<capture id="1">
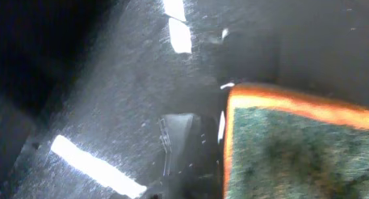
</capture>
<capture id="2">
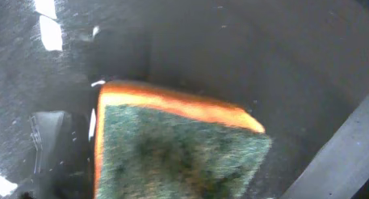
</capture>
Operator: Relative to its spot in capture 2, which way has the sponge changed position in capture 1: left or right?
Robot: Right
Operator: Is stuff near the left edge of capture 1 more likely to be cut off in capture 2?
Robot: Yes
